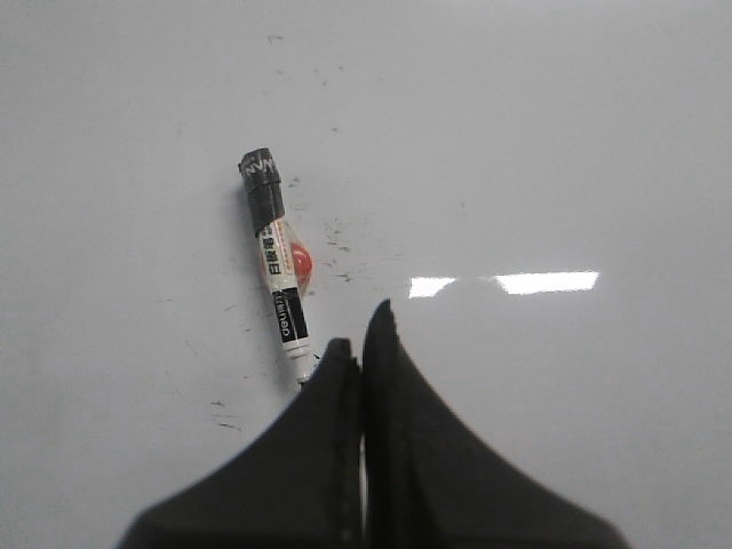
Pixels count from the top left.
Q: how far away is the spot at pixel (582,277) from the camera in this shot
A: It's roughly 33.2 cm from the lens.
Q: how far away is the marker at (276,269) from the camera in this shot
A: It's roughly 30.7 cm from the lens.
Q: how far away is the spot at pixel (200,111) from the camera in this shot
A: It's roughly 34.9 cm from the lens.
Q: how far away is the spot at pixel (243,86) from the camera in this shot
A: It's roughly 35.1 cm from the lens.
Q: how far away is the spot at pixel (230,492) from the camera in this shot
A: It's roughly 6.4 cm from the lens.
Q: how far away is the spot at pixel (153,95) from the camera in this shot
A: It's roughly 35.1 cm from the lens.
